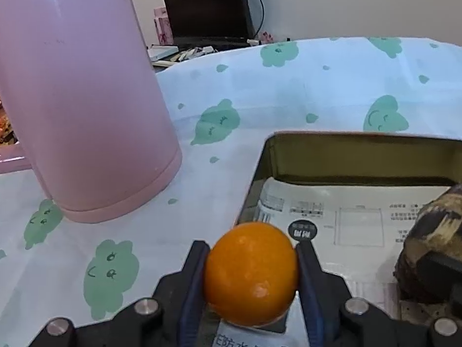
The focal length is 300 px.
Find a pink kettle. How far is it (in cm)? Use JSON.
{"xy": [51, 8], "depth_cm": 13.9}
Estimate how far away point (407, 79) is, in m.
0.299
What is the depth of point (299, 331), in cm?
13.6
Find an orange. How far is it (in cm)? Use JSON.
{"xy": [250, 275], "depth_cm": 9.4}
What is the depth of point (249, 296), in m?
0.091
